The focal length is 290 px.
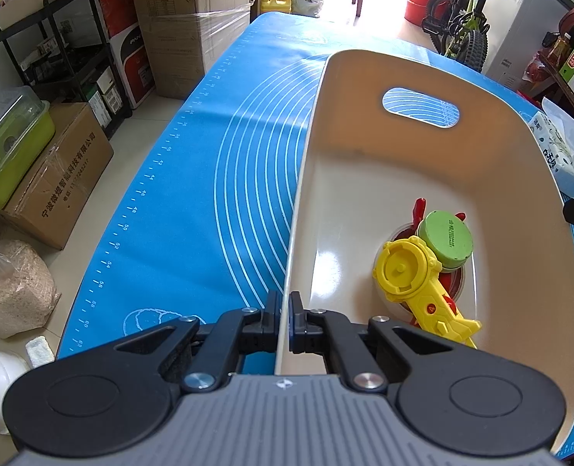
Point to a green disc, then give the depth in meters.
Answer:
(444, 238), 0.190 meters

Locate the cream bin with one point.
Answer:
[419,191]

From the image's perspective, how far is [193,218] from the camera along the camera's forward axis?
0.249 meters

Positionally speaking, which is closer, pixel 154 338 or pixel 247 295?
pixel 154 338

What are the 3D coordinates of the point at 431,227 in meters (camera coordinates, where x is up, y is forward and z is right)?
(0.004, 0.193, 0.106)

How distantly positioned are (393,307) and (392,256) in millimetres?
51

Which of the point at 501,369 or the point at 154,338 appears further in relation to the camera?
the point at 154,338

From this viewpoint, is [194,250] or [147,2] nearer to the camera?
[194,250]

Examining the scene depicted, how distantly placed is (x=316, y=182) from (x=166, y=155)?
16.0 cm

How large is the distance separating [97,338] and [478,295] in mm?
345

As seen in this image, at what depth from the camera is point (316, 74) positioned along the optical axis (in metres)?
0.358

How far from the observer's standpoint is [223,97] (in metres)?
0.326

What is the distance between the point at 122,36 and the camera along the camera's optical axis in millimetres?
666

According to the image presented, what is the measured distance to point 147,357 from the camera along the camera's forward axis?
0.060m

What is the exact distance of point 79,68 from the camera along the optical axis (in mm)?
597

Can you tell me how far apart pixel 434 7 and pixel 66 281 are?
203.1 centimetres

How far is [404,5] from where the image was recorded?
5.557 ft

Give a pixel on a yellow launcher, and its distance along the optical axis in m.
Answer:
(412, 280), 0.176 m

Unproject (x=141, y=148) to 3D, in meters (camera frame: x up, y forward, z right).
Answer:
(0.281, 0.847, -0.486)

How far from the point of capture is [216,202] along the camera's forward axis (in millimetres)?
258
